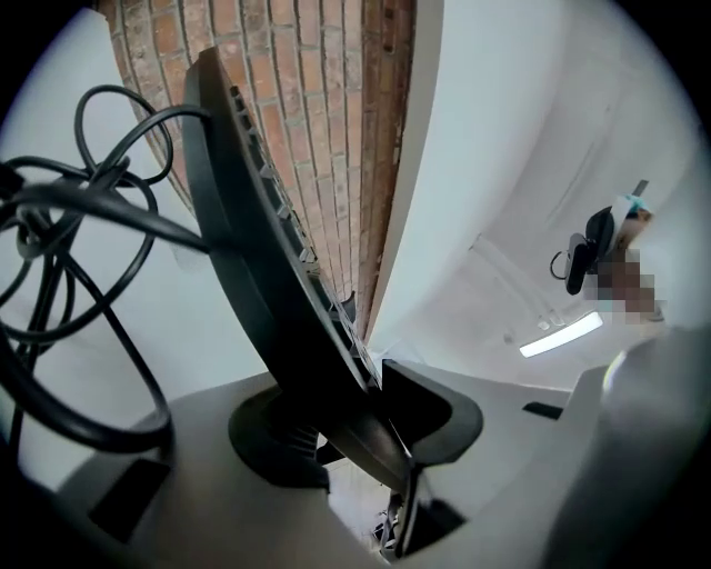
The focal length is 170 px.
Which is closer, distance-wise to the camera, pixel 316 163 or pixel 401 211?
pixel 316 163

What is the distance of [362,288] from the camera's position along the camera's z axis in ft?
4.065

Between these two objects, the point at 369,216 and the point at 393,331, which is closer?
the point at 369,216

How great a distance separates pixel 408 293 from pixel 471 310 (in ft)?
5.636

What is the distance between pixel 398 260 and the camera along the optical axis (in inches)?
35.51

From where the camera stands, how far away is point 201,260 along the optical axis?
23.4 centimetres

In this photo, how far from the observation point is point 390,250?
34.29 inches

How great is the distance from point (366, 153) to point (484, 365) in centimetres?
360.6

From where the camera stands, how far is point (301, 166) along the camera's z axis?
1.368ft

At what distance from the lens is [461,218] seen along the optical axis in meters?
0.979

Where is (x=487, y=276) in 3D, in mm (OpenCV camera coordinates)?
(1811, -80, 1946)

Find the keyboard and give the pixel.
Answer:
[278, 278]

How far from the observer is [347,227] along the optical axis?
2.310ft

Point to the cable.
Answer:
(68, 223)

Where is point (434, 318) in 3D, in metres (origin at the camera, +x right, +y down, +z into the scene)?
(1.529, 0.689, 2.968)

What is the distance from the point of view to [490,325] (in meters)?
2.183

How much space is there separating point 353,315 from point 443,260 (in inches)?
39.78

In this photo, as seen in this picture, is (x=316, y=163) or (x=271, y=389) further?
(x=316, y=163)

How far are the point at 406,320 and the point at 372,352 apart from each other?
0.899 meters
